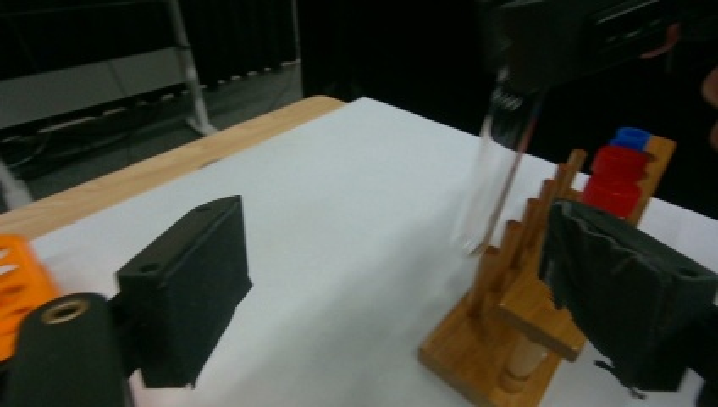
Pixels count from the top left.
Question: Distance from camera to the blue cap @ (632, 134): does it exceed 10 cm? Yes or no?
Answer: Yes.

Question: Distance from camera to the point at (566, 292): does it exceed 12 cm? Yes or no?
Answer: No.

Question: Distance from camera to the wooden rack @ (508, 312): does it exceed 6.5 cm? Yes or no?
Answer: Yes.

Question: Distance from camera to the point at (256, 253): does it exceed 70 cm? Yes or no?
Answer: No.

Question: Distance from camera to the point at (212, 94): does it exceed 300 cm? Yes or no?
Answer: No.

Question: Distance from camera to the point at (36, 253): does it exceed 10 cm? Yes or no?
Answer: Yes.

